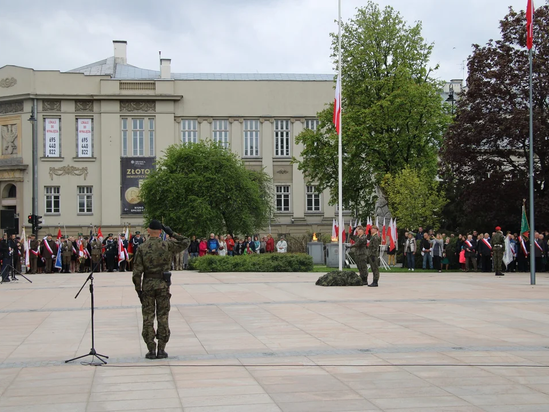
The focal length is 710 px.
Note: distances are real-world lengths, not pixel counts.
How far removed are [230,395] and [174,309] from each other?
8430 millimetres

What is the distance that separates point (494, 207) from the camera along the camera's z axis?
37216 mm

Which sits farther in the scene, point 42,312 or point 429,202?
point 429,202

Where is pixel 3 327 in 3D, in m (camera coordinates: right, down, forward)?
(-5.09, 2.27, 13.43)

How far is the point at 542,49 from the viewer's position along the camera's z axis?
36.3m

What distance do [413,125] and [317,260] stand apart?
11001 mm

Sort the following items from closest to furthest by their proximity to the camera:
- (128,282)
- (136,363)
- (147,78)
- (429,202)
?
1. (136,363)
2. (128,282)
3. (429,202)
4. (147,78)

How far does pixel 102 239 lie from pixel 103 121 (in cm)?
2419

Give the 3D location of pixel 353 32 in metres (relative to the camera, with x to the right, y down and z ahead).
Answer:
(4.91, -10.80, 44.39)

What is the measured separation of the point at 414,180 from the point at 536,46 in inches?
368

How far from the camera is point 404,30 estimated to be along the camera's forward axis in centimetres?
4391

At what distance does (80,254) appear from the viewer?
111 feet

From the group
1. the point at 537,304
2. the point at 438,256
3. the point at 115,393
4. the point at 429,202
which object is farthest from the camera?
the point at 429,202

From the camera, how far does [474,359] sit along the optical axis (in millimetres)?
9494

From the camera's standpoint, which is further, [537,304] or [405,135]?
[405,135]

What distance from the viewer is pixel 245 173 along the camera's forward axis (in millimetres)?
46962

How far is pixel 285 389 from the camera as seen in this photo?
7.78 meters

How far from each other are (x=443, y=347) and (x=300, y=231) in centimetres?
5170

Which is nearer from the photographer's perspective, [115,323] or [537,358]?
[537,358]

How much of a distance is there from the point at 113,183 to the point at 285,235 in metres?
15.5

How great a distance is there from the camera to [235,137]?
6198cm

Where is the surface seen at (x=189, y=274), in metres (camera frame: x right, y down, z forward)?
(-3.49, 2.82, 29.15)

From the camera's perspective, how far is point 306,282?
76.8ft
